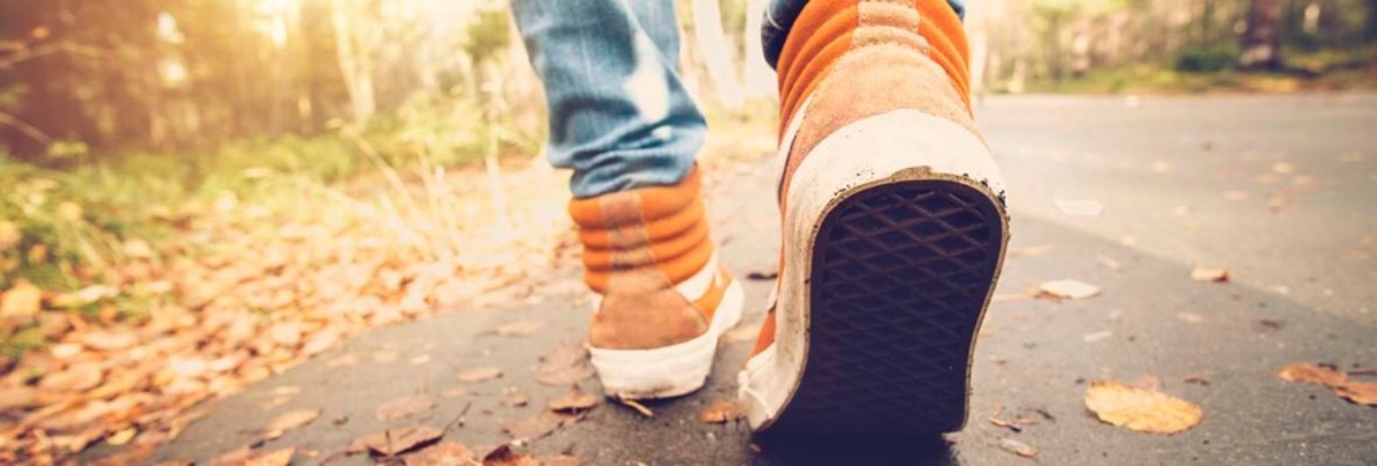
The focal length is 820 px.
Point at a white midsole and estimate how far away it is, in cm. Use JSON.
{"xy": [826, 190], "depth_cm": 38.3}
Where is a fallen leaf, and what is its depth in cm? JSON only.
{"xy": [1141, 408], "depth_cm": 53.1}
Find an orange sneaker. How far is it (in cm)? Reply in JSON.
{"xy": [654, 289], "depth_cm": 56.8}
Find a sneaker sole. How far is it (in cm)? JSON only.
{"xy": [881, 281], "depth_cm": 39.7}
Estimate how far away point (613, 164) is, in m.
0.561
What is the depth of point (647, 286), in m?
0.568
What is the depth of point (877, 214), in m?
0.380
